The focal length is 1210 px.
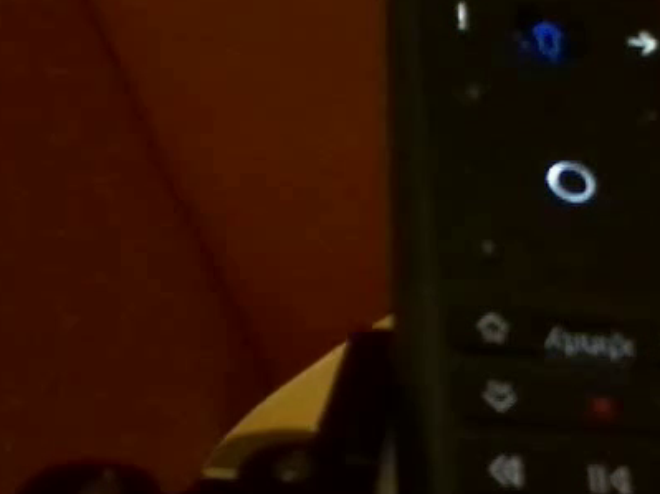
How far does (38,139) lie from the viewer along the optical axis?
1.124ft

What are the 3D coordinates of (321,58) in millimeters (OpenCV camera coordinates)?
(-3, -59, 381)

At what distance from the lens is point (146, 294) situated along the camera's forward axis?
1.185 ft

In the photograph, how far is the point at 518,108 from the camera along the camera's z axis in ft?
0.540

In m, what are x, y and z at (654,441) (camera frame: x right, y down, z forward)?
(0.038, 0.023, 0.142)

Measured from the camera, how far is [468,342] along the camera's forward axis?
14.7 centimetres

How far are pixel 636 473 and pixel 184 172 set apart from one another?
0.930 ft

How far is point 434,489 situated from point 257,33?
0.271 m

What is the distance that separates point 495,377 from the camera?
145 millimetres

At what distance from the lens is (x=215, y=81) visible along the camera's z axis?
1.297 ft

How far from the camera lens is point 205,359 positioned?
378 mm

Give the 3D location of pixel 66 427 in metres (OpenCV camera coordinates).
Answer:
(-0.065, 0.045, 0.300)

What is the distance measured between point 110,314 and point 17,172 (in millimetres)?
47

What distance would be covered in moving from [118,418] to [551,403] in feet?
0.648

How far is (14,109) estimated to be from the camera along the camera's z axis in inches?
13.28

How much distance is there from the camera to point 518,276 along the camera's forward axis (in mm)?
152
